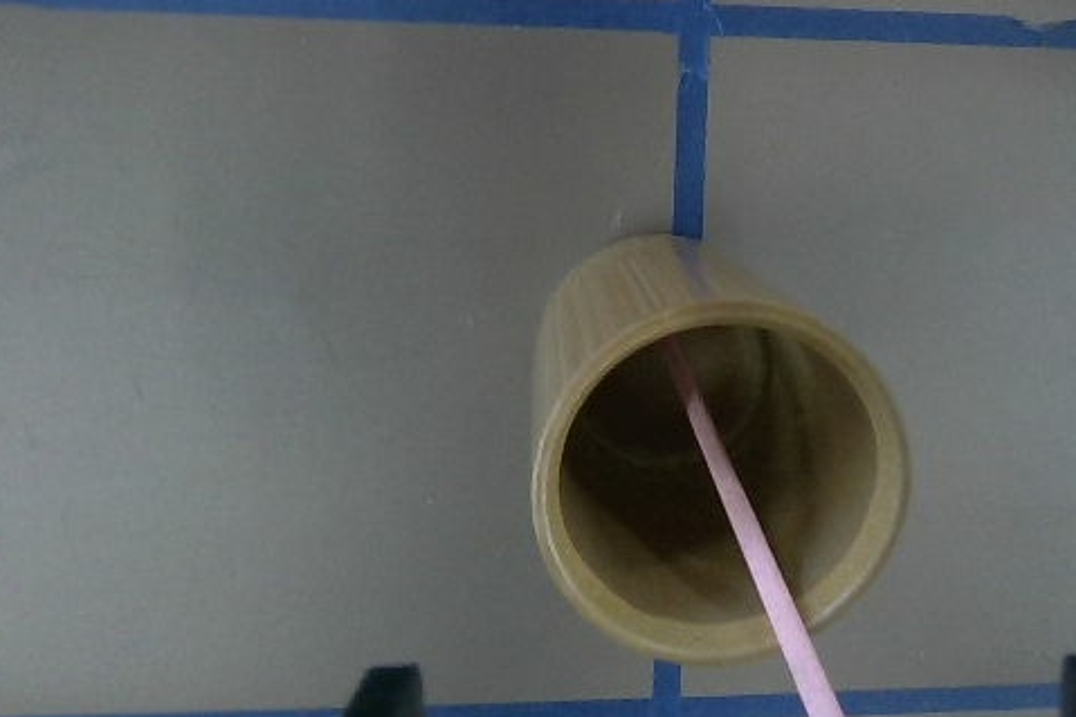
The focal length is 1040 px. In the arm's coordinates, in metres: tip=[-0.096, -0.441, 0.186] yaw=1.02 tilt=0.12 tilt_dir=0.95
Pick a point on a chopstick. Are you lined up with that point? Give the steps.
Chopstick: at (769, 583)
Spot straight below the gripper: (632, 419)
Error right in the image: about 0.020 m
Error up in the image: about -0.014 m
Image right, in the arm's axes = (cos(yaw), sin(yaw)) = (cos(1.02), sin(1.02)) = (0.523, 0.852)
Image up, in the arm's axes = (-sin(yaw), cos(yaw)) = (-0.852, 0.523)
Move = error right * image right + error up * image up = 0.020 * (0.523, 0.852) + (-0.014) * (-0.852, 0.523) = (0.022, 0.010) m
New position = tip + move = (-0.096, -0.441) + (0.022, 0.010) = (-0.074, -0.431) m
Distance to move = sqrt(0.022^2 + 0.010^2) = 0.024 m
Lined up (within 0.02 m)? 0.024 >= 0.02, so no
